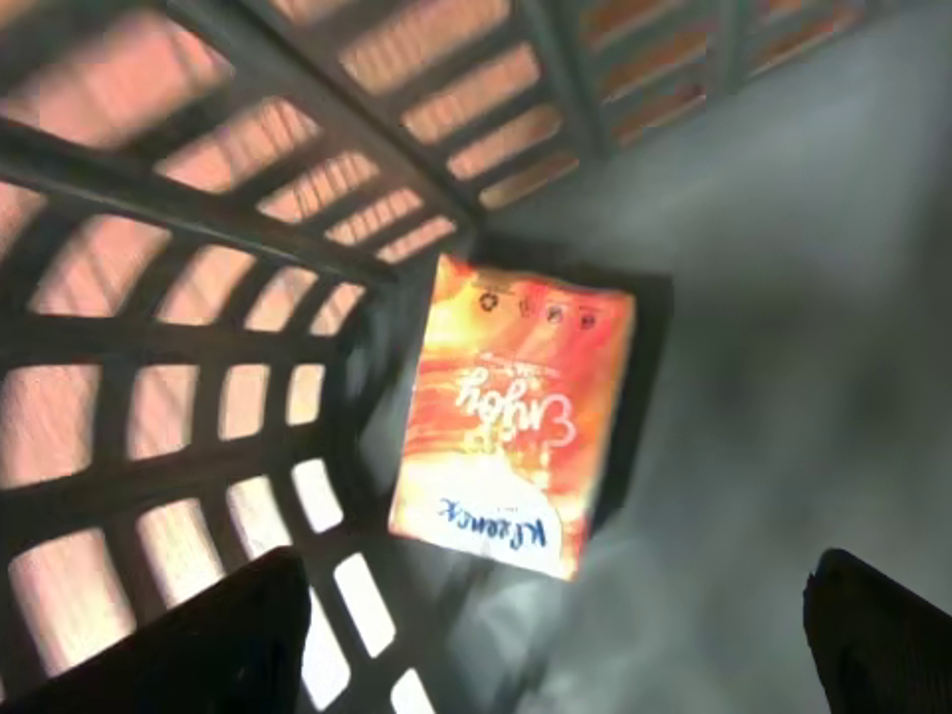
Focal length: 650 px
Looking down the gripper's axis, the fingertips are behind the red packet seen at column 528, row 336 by 77 mm.
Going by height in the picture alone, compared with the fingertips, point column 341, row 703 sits lower.
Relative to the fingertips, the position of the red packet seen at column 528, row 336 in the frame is higher.
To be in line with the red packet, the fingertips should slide 5 mm left.
